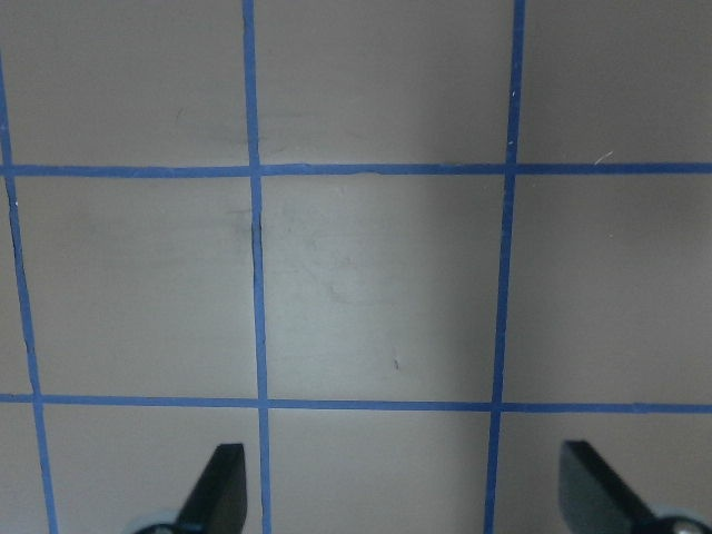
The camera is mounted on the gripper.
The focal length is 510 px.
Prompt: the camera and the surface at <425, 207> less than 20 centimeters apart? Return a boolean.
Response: false

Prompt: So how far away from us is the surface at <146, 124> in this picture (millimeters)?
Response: about 483 millimeters

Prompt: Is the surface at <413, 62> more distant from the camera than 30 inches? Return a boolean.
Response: false

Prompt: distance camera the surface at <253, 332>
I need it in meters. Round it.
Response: about 0.52 meters

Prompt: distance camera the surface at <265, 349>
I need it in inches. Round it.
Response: about 21 inches

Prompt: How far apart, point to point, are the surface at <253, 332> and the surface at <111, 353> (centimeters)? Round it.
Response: about 15 centimeters

